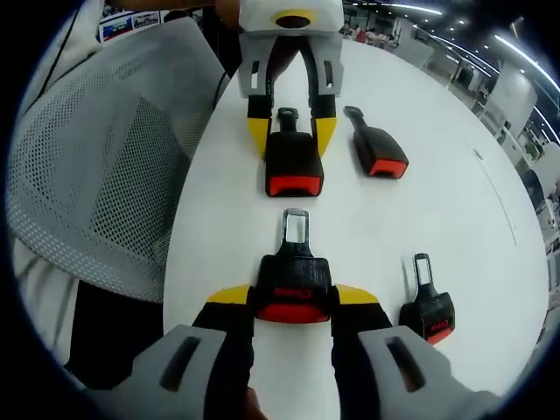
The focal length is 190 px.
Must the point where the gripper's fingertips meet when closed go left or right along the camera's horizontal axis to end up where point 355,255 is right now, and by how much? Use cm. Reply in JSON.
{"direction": "right", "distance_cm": 5.8}

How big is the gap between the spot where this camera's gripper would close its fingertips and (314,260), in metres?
0.030

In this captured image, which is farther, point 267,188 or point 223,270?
point 267,188

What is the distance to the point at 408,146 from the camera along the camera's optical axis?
0.838 ft

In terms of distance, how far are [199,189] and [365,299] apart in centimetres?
17.8

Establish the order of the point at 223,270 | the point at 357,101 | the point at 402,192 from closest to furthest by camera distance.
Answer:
1. the point at 223,270
2. the point at 402,192
3. the point at 357,101

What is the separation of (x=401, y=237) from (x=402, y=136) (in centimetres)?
21.6

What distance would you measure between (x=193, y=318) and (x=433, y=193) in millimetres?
317

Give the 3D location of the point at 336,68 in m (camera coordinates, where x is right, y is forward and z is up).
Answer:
(0.050, 0.139, 0.138)

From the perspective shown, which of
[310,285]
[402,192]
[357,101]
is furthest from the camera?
[357,101]

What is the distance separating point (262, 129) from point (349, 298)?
0.162 meters

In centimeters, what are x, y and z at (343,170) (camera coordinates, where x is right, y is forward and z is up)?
(6.8, 20.7, 4.5)

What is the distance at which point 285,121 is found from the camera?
0.767 feet

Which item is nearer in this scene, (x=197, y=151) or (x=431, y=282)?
(x=431, y=282)

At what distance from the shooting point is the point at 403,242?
6.34 inches

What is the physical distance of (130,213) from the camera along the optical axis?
13.3cm

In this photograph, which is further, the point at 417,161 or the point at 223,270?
the point at 417,161

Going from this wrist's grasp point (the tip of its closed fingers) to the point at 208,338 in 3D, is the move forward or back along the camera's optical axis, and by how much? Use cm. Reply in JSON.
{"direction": "back", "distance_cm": 7.1}

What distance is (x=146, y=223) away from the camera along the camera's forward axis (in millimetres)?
148

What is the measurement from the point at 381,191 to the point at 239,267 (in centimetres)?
17.2

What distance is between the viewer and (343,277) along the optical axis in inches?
5.59

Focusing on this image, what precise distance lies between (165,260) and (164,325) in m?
0.069

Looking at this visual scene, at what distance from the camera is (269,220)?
166mm

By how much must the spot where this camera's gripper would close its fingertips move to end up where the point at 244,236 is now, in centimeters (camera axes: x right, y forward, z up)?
(-3.9, 3.1, 3.7)

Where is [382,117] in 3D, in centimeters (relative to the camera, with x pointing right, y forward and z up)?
(18.7, 28.9, 17.4)

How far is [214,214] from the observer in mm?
165

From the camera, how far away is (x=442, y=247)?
0.522ft
